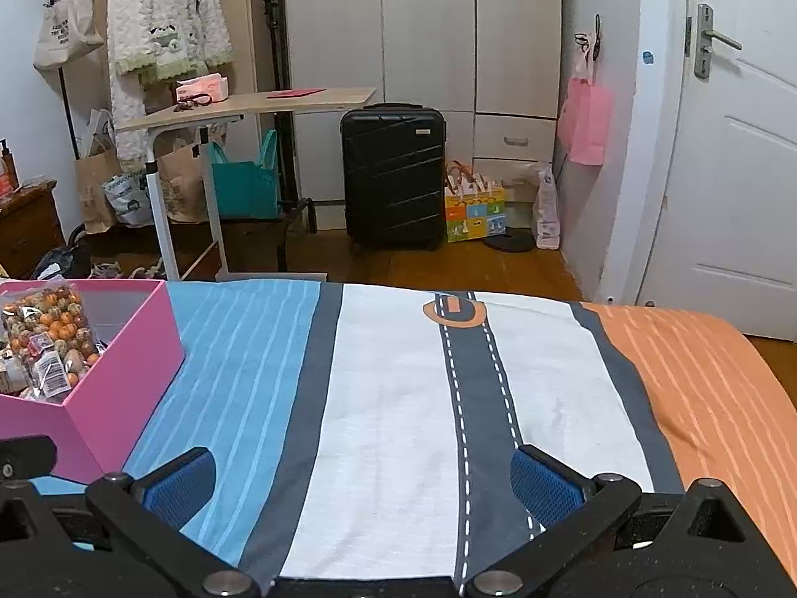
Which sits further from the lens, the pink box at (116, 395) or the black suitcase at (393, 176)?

The black suitcase is the more distant one.

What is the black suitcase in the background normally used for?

Carrying belongings while travelling

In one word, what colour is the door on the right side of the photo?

White

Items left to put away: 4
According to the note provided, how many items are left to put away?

4 items

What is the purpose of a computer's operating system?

An operating system manages the computer's hardware and allows programs to run.

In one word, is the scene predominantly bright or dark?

Bright

